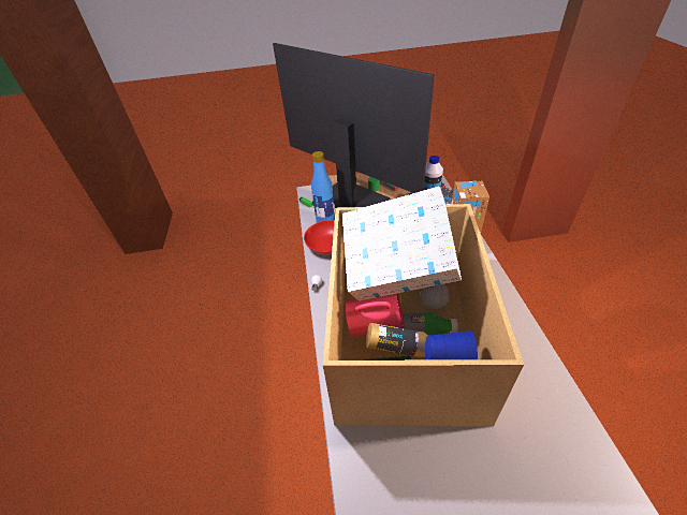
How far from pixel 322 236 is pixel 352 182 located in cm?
18.7

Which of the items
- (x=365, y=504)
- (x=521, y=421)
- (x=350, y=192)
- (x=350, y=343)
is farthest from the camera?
(x=350, y=192)

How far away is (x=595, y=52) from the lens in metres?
1.643

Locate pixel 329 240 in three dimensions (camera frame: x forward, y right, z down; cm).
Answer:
(112.7, -4.2, -4.8)

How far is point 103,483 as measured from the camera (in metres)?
1.531

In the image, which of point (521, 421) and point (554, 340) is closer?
point (521, 421)

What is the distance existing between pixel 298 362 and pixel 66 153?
1619 mm

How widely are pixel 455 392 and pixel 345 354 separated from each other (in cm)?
28.2

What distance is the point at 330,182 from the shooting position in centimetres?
109.0

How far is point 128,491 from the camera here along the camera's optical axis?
150.3cm

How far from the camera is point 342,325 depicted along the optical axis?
0.912 m

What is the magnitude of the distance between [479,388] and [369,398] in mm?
181

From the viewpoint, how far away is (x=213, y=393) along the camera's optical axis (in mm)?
1779

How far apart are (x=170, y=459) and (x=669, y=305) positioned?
2.458 meters

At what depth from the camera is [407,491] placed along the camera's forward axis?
0.659m

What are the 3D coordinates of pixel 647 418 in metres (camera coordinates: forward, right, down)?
(1.576, 1.236, 0.656)

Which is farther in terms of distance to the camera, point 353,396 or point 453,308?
point 453,308

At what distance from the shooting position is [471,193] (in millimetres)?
927

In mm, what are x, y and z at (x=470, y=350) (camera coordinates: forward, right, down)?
(682, 223, 163)

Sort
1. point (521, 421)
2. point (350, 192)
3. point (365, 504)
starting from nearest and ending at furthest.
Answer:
point (365, 504) < point (521, 421) < point (350, 192)

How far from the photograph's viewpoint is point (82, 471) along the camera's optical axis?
5.146ft

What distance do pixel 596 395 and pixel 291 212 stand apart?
201.1cm

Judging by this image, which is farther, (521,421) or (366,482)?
(521,421)
